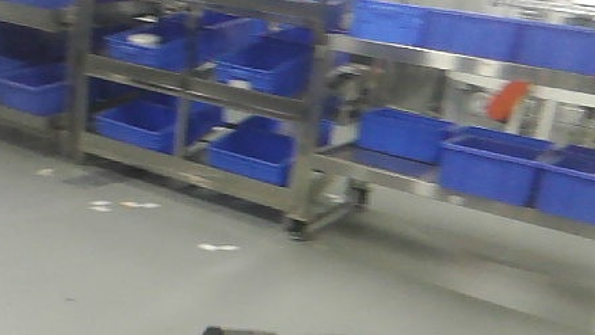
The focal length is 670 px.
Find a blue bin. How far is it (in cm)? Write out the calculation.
Location: (495, 166)
Edges: (442, 153), (538, 175)
Apparent span = sqrt((538 - 442)^2 + (175 - 153)^2) = 98 px
Real span ≈ 33.6 cm
Distance from the camera = focal length * real span / apparent span = 670 * 33.6 / 98 = 229.7 cm
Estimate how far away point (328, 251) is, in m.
2.623
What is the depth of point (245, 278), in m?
2.333
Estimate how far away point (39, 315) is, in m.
1.930
